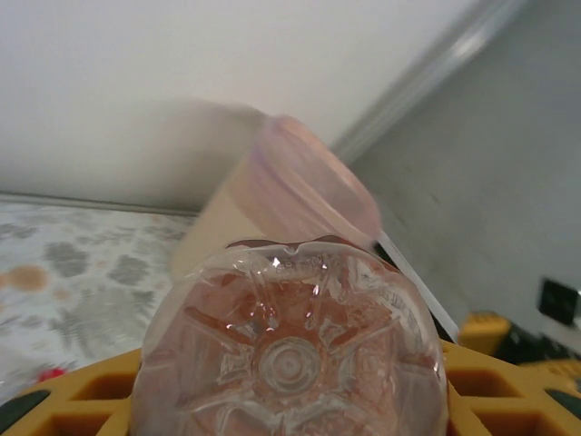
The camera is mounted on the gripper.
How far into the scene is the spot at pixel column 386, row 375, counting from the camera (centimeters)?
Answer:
I'd estimate 6.7 cm.
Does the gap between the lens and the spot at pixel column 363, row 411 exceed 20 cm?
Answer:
No.
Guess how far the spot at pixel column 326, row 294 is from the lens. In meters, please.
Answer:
The depth is 0.074 m.
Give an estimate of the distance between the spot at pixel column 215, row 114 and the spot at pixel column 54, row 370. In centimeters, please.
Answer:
Around 45.8 cm, point to point.
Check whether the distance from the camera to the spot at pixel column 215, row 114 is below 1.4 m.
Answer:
Yes.
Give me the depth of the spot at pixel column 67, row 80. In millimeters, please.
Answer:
Somewhere near 463 mm.
